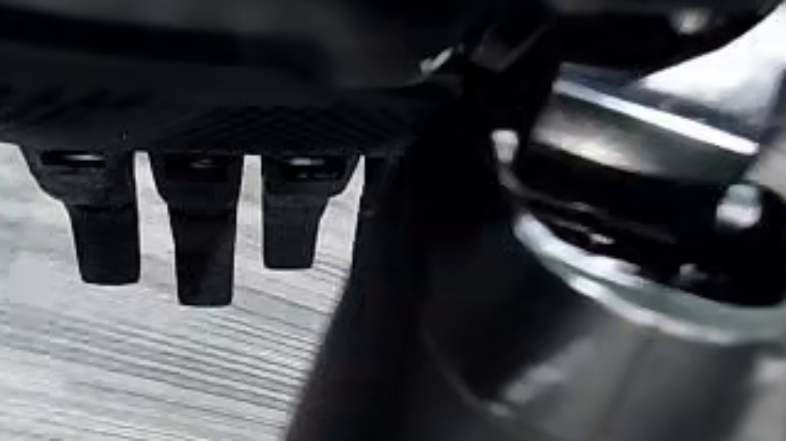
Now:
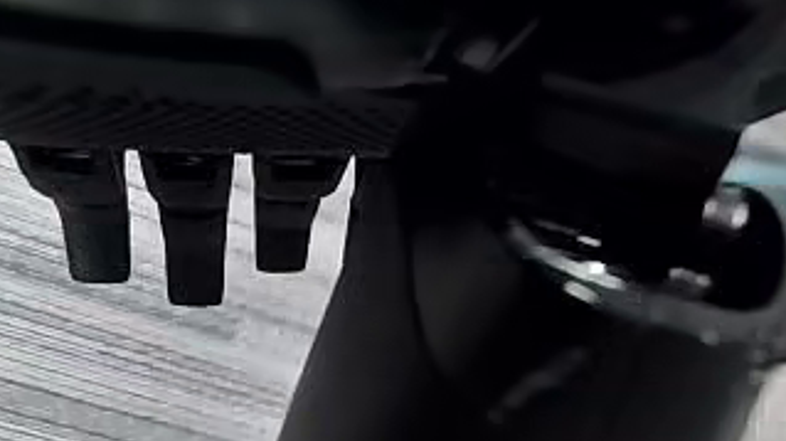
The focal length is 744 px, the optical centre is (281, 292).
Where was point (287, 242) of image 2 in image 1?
on the gripper
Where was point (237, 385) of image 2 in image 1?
hidden
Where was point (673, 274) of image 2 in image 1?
on the gripper
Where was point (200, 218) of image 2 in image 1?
on the gripper
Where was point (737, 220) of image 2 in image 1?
on the gripper
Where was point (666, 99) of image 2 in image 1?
on the gripper
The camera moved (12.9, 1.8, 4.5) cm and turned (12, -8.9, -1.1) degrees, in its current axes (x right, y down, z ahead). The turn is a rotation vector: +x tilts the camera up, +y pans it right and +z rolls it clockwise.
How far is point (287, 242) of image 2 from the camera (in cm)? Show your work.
Match in image 1: it moves with the camera, so can't triangulate
Depth ≈ 15.2 cm
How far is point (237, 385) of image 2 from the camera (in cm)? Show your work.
Match in image 1: hidden, so can't triangulate
Depth ≈ 58.5 cm
